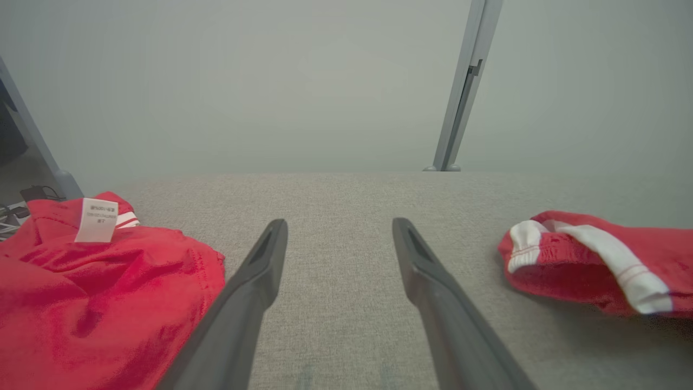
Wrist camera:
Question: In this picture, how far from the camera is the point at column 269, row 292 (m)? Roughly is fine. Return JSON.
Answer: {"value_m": 0.08}

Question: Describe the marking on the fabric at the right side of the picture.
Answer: It has white stripes on red fabric.

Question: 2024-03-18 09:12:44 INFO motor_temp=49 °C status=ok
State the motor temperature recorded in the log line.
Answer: 49 °C

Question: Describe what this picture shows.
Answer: Two gray gripper fingers reach over a beige-gray surface with red and white fabric lying on both the left and right, in front of a pale wall and a metal post.

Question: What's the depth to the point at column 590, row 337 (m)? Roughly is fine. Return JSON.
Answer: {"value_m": 0.18}

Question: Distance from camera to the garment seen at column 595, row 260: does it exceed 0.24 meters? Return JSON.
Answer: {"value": false}

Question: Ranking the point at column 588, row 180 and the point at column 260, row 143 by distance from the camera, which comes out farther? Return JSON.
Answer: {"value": "point at column 260, row 143"}

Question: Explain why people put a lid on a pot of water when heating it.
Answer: A lid traps heat and steam, so the water boils sooner.

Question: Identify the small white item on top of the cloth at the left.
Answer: It is a white label with small printed text.

